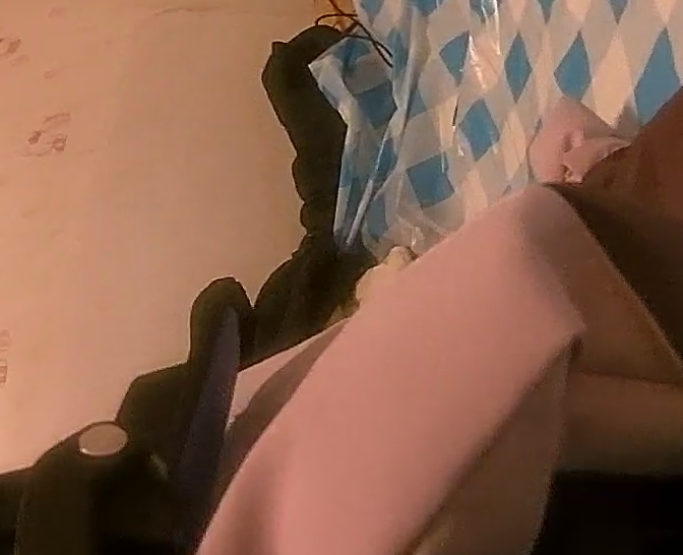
Pixel (81, 322) sits one thousand ninety-one millimetres from the camera.
Pixel (569, 8) sits four hundred thirty-two millimetres from the camera.
Pixel (180, 232) sits one thousand one hundred sixty-eight millimetres from the camera.
Pixel (306, 80) sits eight hundred sixty-nine millimetres from the camera.
Pixel (532, 58) sits five hundred thirty-four millimetres from the camera.
Pixel (286, 177) sits one thousand two hundred seventeen millimetres from the camera.
